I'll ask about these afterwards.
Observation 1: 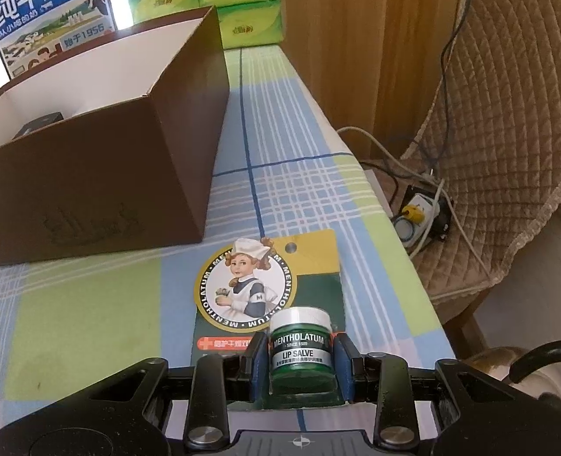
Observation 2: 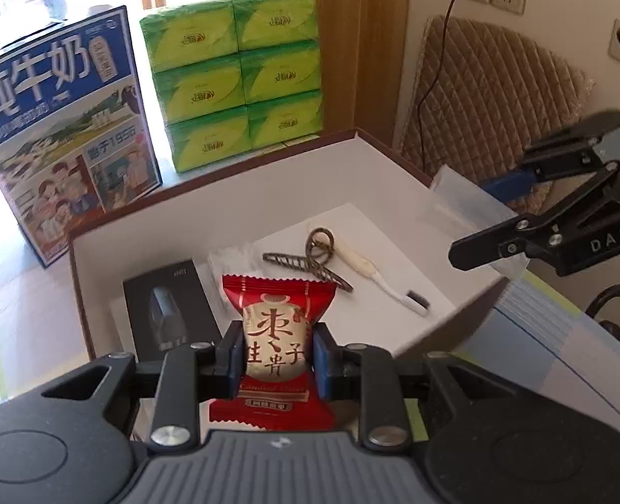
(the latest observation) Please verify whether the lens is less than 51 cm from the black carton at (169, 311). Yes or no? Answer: Yes.
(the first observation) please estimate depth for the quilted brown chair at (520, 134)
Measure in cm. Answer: 46.6 cm.
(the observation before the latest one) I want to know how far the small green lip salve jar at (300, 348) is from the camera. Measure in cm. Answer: 12.5 cm.
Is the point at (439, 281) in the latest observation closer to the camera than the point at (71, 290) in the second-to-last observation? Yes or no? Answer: No.
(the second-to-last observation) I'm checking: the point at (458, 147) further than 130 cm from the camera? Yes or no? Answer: No.
